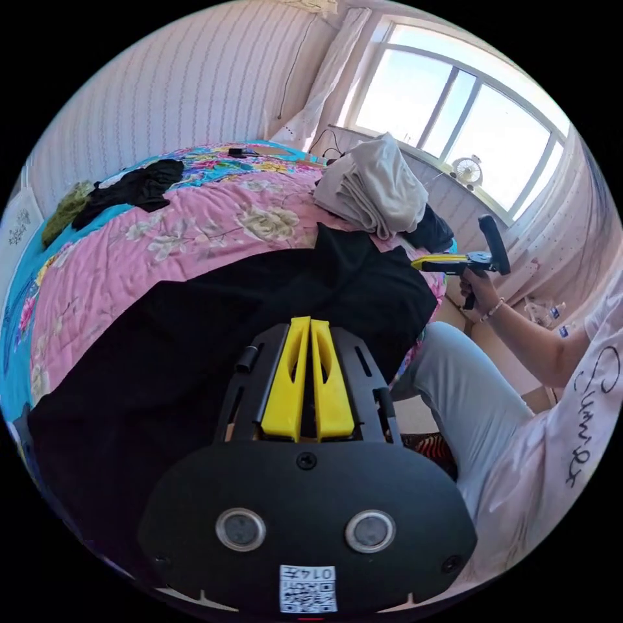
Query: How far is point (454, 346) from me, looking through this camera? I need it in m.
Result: 0.413 m
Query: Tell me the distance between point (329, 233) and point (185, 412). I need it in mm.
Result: 489 mm
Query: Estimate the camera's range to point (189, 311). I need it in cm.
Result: 27.9 cm
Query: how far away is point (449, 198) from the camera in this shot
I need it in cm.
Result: 123.2 cm
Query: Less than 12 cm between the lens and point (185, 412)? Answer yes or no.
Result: no
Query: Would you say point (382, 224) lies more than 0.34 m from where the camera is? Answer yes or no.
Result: yes
